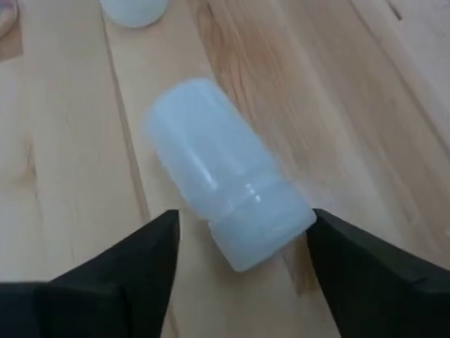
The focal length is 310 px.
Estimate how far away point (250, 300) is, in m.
0.107
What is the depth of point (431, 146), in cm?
12.3
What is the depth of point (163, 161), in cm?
11.5
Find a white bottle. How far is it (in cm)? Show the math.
Position in the image: (134, 13)
Edge pixels: (106, 14), (163, 14)
Size in pixels = 163 - 106 = 57 px
True size ≈ 2.8 cm
Depth = focal length × true size / size in pixels = 310 × 2.8 / 57 = 15.2 cm
